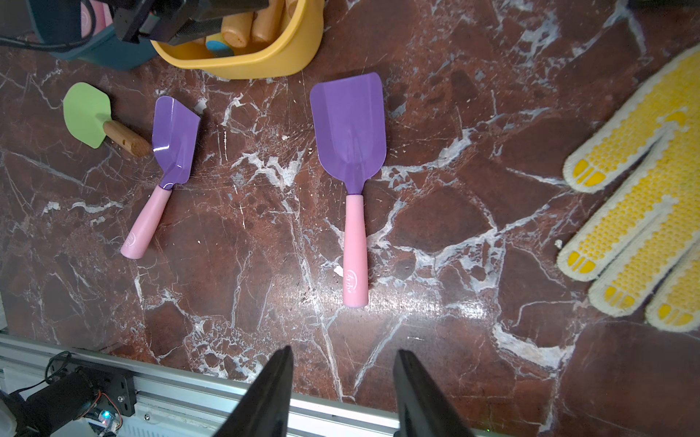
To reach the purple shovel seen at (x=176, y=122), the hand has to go left.
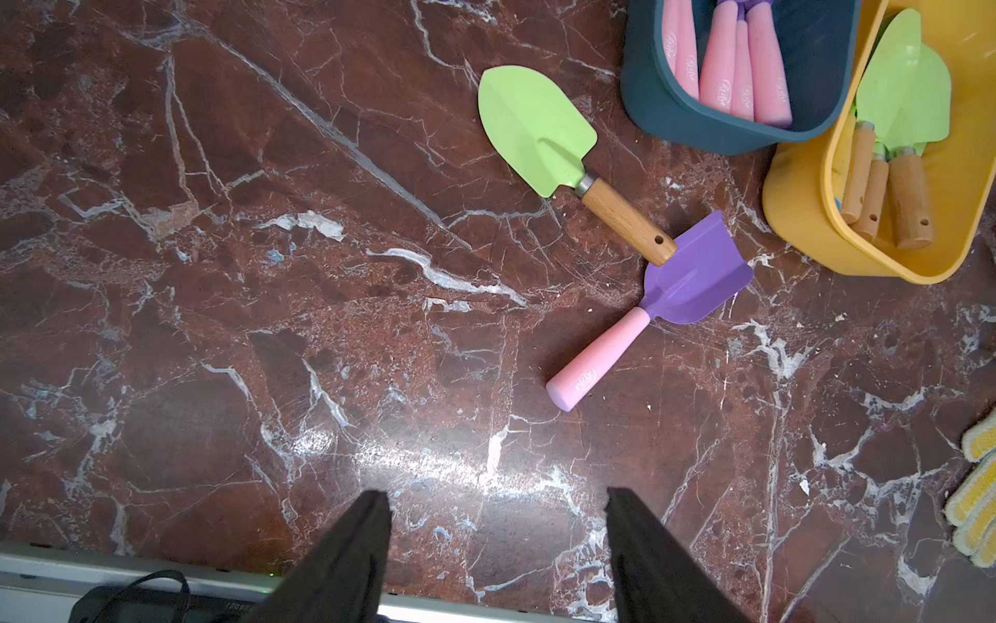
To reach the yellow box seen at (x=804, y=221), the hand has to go right.
